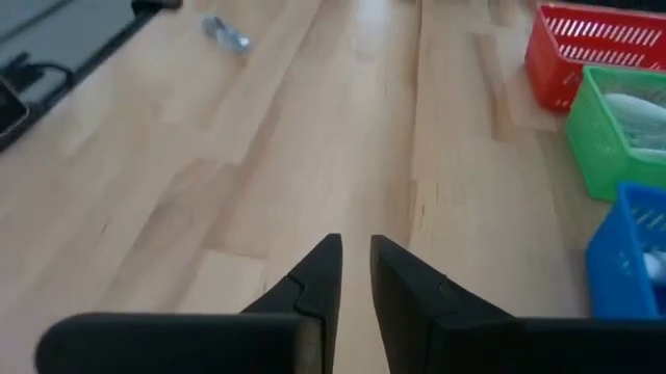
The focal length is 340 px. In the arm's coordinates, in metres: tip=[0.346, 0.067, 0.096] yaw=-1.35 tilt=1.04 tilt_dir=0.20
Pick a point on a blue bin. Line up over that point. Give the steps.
Blue bin: at (630, 234)
Going straight down, the gripper lands at: (342, 340)
Gap right in the image ≈ 0.150 m
Gap up in the image ≈ 0.040 m
Image right, in the arm's axes = (cos(yaw), sin(yaw)) = (cos(-1.35), sin(-1.35)) = (0.219, -0.976)
Image up, in the arm's axes = (-sin(yaw), cos(yaw)) = (0.976, 0.219)
Move = gap right * image right + gap up * image up = 0.150 * (0.219, -0.976) + 0.040 * (0.976, 0.219) = (0.072, -0.138) m
Target = tip + move = (0.346, 0.067) + (0.072, -0.138) = (0.418, -0.071) m
Distance to move = sqrt(0.072^2 + (-0.138)^2) = 0.156 m
Lined up to begin with (within 0.02 m)? 0.156 >= 0.02, so no
